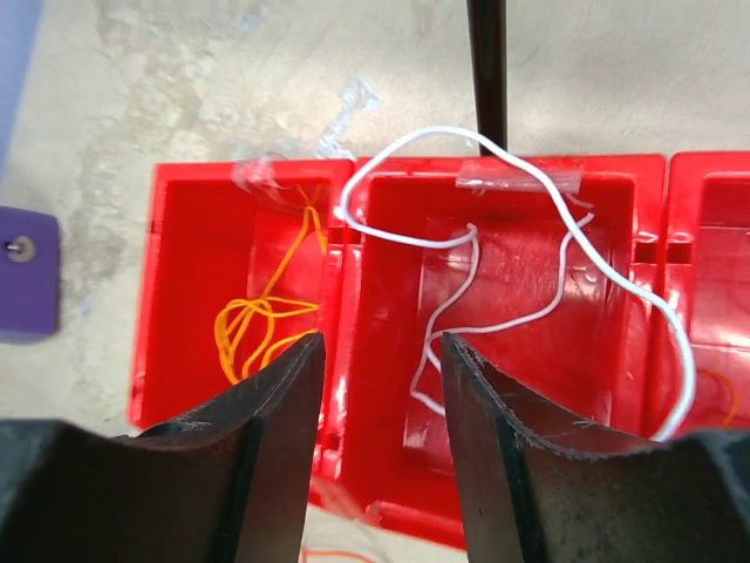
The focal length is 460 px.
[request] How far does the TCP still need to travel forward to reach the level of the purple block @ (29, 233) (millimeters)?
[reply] 190 mm.
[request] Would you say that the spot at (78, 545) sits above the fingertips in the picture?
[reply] No.
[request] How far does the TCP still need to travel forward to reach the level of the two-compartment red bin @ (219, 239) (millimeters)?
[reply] 119 mm.
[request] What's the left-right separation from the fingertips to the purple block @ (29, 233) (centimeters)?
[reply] Left by 28.9 cm.
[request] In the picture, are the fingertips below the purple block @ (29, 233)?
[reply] Yes.
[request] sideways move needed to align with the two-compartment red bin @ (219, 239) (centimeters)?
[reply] Left by 9.9 cm.
